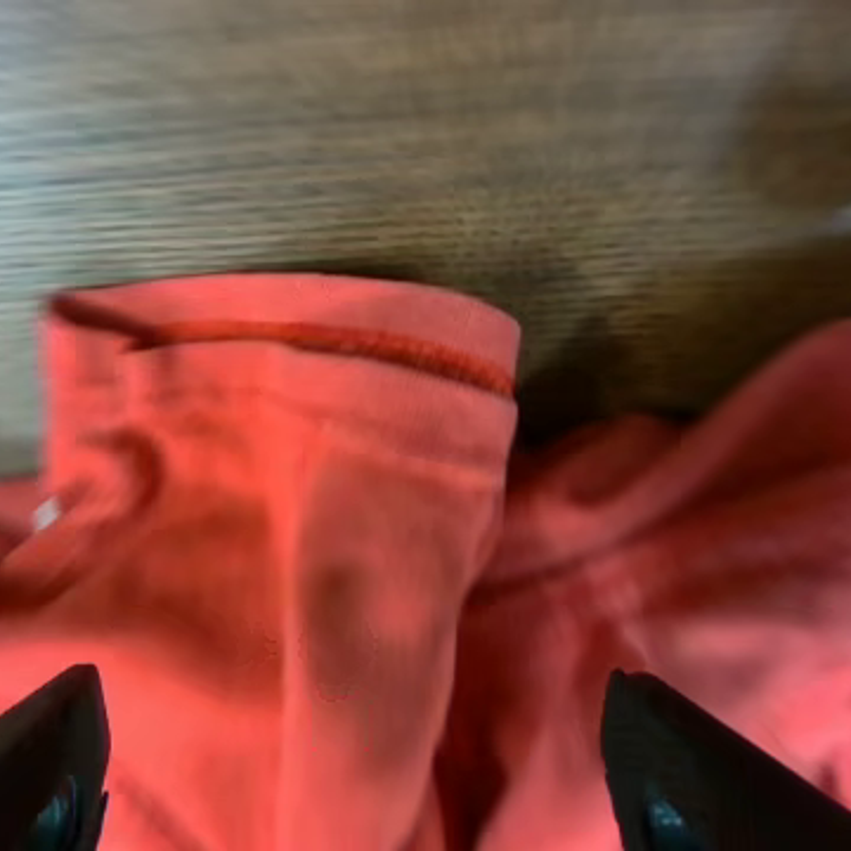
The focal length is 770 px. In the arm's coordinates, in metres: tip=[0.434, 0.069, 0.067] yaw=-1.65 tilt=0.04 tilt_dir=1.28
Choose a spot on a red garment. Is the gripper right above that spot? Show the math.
Red garment: at (355, 622)
Spot straight below the gripper: (381, 503)
Error right in the image ~ -0.004 m
Error up in the image ~ -0.020 m
Image right, in the arm's axes = (cos(yaw), sin(yaw)) = (cos(-1.65), sin(-1.65)) = (-0.079, -0.997)
Image up, in the arm's axes = (-sin(yaw), cos(yaw)) = (0.997, -0.079)
Move = error right * image right + error up * image up = -0.004 * (-0.079, -0.997) + (-0.020) * (0.997, -0.079) = (-0.020, 0.006) m
Goal = tip + move = (0.434, 0.069) + (-0.020, 0.006) = (0.414, 0.075) m
Distance to move = sqrt((-0.020)**2 + 0.006**2) = 0.021 m
Lined up (within 0.02 m)? 0.021 >= 0.02, so no
